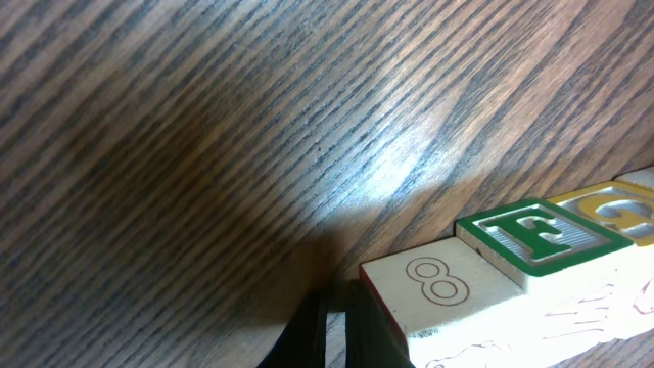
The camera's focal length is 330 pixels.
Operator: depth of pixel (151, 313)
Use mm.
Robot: 83
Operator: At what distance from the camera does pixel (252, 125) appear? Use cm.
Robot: 7.4
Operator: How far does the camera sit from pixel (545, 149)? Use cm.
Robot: 9.8
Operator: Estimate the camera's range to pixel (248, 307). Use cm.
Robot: 9.0
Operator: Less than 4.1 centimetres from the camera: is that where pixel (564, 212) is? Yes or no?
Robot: no
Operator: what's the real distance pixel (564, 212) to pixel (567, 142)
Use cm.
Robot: 2.2
